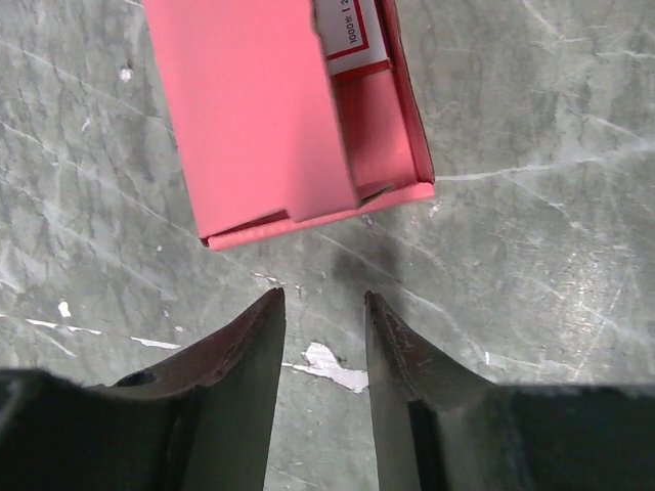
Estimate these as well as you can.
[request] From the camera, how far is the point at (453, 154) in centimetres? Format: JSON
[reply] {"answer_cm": 16.1}
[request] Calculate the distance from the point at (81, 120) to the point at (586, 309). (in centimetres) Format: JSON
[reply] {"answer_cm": 22.1}
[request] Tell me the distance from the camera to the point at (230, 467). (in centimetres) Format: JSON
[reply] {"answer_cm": 8.0}
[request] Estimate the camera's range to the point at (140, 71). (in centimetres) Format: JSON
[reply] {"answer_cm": 18.9}
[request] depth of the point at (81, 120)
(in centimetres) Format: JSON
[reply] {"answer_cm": 19.8}
